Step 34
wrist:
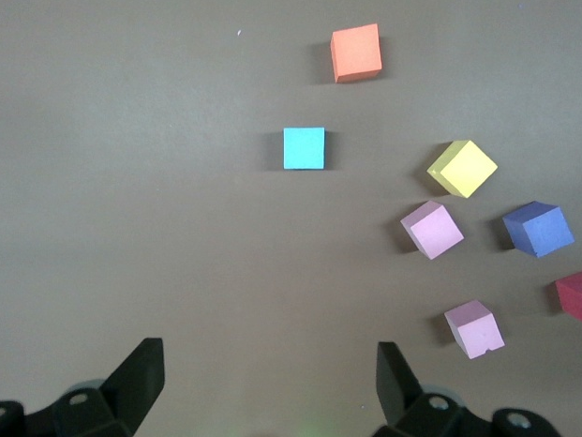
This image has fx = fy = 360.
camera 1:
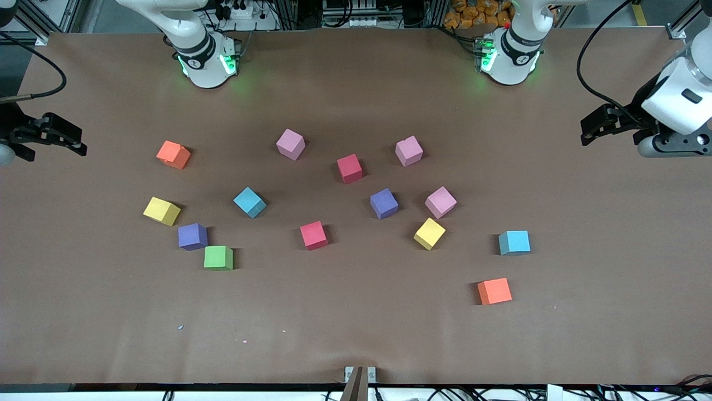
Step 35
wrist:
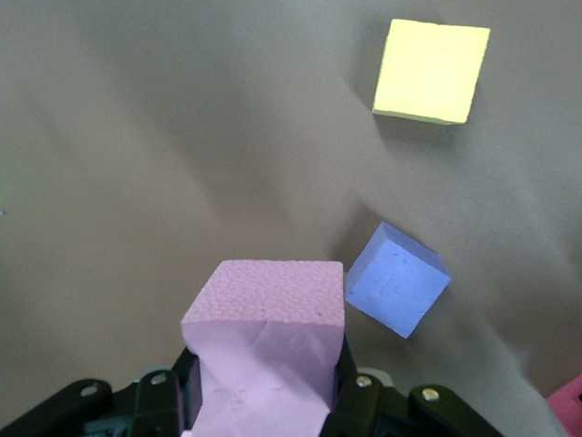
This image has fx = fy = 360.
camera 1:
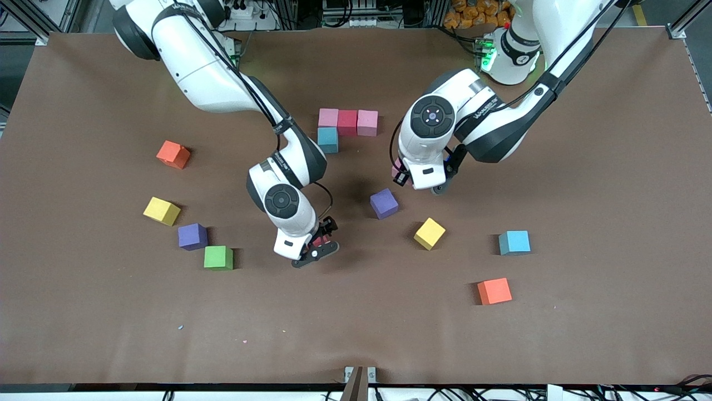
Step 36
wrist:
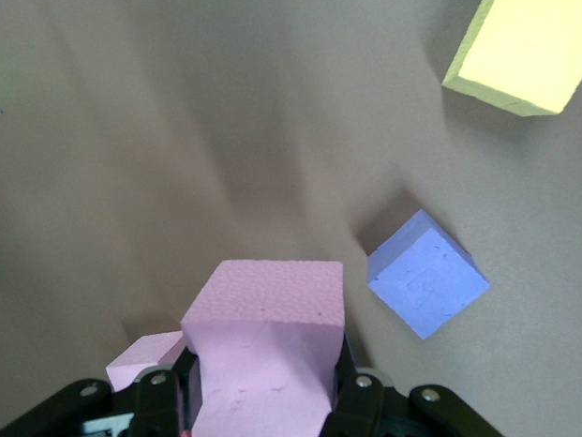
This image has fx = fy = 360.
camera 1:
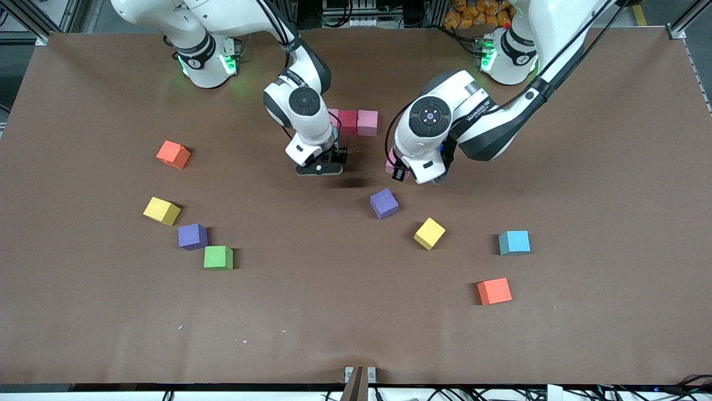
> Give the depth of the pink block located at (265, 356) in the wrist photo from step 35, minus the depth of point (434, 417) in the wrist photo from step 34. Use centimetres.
3.0 centimetres.
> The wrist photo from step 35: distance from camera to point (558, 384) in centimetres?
Around 33.1 centimetres.
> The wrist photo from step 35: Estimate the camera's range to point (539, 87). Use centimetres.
Around 28.2 centimetres.
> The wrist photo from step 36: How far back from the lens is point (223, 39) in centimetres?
Around 30.1 centimetres.
